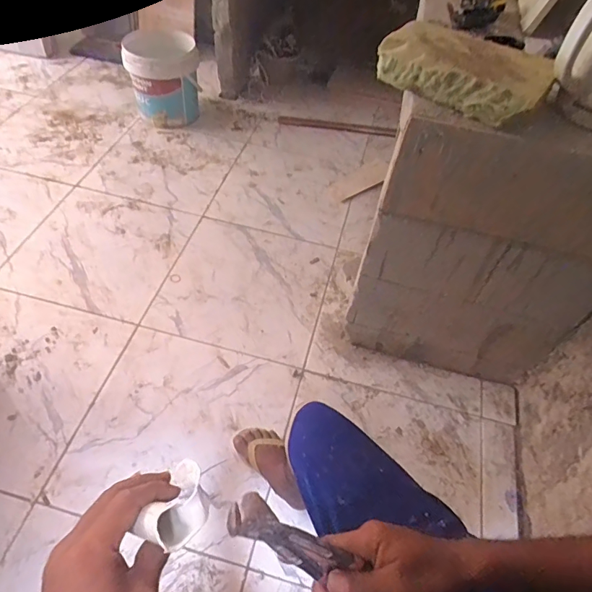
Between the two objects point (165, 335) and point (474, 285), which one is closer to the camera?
point (474, 285)

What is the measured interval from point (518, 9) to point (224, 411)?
3.895ft

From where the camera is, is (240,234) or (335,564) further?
(240,234)

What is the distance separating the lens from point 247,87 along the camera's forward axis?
201.5cm

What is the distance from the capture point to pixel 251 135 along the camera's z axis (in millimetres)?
1872

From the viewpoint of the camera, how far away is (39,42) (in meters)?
2.111

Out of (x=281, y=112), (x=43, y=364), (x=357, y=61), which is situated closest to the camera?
(x=43, y=364)

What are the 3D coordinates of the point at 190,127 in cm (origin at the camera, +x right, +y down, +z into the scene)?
(-45.4, -72.3, 190.7)

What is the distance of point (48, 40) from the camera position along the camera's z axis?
212.6 cm

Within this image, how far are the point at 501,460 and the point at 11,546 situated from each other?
3.850ft

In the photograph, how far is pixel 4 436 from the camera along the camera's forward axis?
109.9cm

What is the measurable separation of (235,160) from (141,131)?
1.492 feet

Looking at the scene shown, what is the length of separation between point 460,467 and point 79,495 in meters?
0.930

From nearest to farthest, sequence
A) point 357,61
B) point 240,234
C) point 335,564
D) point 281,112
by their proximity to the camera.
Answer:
point 335,564 → point 240,234 → point 357,61 → point 281,112

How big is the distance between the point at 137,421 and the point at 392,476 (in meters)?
0.770

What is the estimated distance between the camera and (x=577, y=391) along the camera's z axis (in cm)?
99.3

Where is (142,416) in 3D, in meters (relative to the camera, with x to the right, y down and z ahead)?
(-0.396, 0.311, 1.149)

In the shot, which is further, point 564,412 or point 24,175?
point 24,175

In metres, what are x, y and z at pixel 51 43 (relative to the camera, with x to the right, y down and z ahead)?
(-1.182, -1.221, 2.151)

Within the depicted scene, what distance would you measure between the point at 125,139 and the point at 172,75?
1.092ft

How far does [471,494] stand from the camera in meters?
1.094

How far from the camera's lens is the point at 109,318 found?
4.348 ft

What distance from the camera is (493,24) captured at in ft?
3.098
